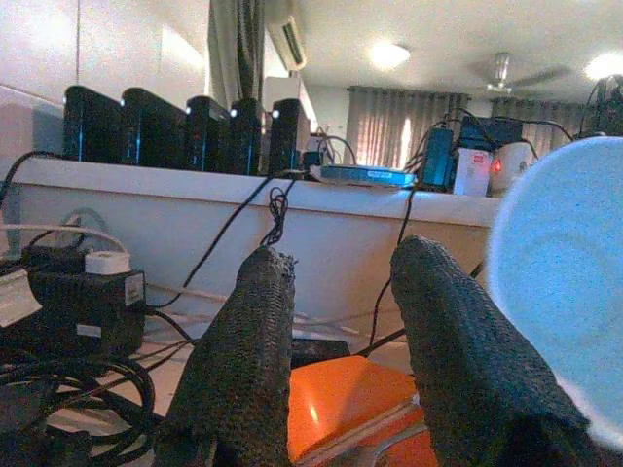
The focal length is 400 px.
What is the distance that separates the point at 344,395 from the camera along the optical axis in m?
0.37

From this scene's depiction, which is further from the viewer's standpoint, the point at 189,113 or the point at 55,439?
the point at 189,113

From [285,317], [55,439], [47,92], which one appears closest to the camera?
[285,317]

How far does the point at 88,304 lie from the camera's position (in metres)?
0.42

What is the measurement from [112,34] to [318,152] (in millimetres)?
449

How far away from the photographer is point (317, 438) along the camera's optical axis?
32.8 centimetres

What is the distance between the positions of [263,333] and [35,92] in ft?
2.21

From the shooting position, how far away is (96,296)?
42.2 centimetres

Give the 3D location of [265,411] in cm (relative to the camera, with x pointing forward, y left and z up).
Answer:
(6.1, 0.7, -2.7)

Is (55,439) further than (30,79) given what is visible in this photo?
No

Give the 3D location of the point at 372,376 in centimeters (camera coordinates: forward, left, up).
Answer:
(38.4, -5.8, -13.5)

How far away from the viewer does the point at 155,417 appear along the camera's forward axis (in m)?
0.34

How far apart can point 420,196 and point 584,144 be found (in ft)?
0.94

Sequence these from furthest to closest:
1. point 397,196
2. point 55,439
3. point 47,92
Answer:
point 47,92
point 397,196
point 55,439

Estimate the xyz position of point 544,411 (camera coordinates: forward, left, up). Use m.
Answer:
(0.055, -0.033, -0.024)

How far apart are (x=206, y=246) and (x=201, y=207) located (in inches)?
2.03

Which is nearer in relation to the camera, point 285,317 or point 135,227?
point 285,317

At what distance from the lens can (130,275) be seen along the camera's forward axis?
47.1 centimetres

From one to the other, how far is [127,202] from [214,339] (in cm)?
51.9

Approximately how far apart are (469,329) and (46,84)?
0.71 metres

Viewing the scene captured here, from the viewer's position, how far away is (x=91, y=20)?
0.66 meters

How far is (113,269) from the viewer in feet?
1.49

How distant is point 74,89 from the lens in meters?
0.55
